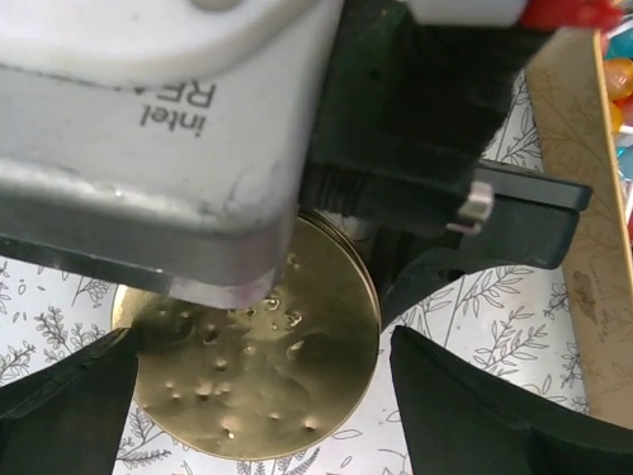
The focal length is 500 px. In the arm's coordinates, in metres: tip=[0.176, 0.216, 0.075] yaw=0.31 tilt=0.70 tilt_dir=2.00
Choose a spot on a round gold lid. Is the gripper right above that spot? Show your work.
Round gold lid: at (255, 382)
Going straight down, the gripper lands at: (263, 338)
Error right in the picture ≈ -0.002 m
Error up in the picture ≈ -0.014 m
Picture right, in the arm's axes = (cos(yaw), sin(yaw)) = (cos(0.31), sin(0.31)) = (0.952, 0.305)
Picture up, in the arm's axes = (-sin(yaw), cos(yaw)) = (-0.305, 0.952)
Move = error right × picture right + error up × picture up = -0.002 × (0.952, 0.305) + (-0.014) × (-0.305, 0.952) = (0.002, -0.014) m
Goal = tip + move = (0.176, 0.216) + (0.002, -0.014) = (0.178, 0.202) m
Distance to move = √(0.002² + (-0.014)²) = 0.014 m
Lined up (within 0.02 m)? 0.014 < 0.02, so yes
